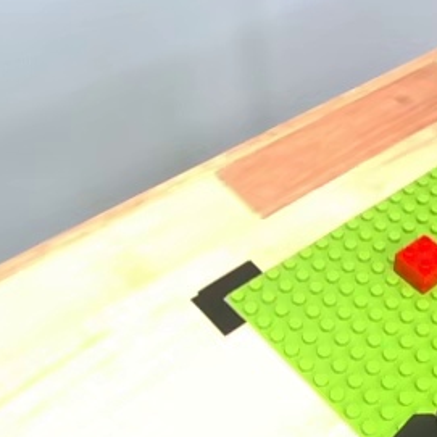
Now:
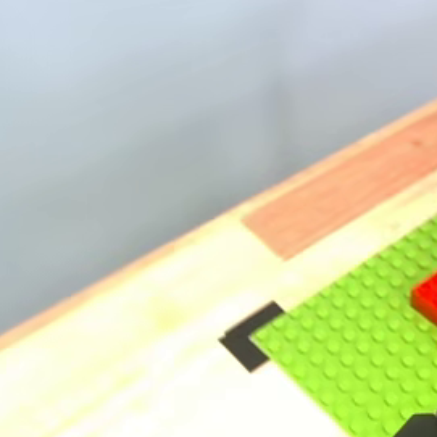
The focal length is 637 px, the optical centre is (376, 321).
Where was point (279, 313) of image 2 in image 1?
[256, 274]
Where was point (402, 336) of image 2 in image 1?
[384, 302]
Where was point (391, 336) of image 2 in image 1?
[373, 301]
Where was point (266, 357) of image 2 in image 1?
[242, 319]
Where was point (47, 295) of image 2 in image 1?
[6, 244]
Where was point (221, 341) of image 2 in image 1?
[194, 301]
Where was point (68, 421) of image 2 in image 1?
[29, 382]
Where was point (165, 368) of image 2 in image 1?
[134, 328]
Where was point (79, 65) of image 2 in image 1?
out of view
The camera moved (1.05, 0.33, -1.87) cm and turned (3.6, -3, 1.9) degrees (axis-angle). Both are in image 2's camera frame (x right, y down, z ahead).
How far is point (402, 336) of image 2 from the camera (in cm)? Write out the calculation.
Match in image 1: (384, 302)
Lens distortion: small
Corrected for the turn = (384, 302) rotated by (-3.6, 3, -1.9) degrees = (417, 341)
Disparity in x = 417 - 402 = 15 px
Pixels from centre = 417 - 376 = 41 px
Depth = (focal length * move right - pixels from centre * move ahead) / disparity = (637 * 1.05 - 41 * (-1.87)) / 15 = (668.85 - (-76.67)) / 15 = 745.52 / 15 = 49.7 cm
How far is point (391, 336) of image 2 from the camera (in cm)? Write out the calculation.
Match in image 1: (373, 301)
Lens distortion: small
Corrected for the turn = (373, 301) rotated by (-3.6, 3, -1.9) degrees = (406, 341)
Disparity in x = 406 - 391 = 15 px
Pixels from centre = 406 - 376 = 30 px
Depth = (focal length * move right - pixels from centre * move ahead) / disparity = (637 * 1.05 - 30 * (-1.87)) / 15 = (668.85 - (-56.1)) / 15 = 724.95 / 15 = 48.3 cm
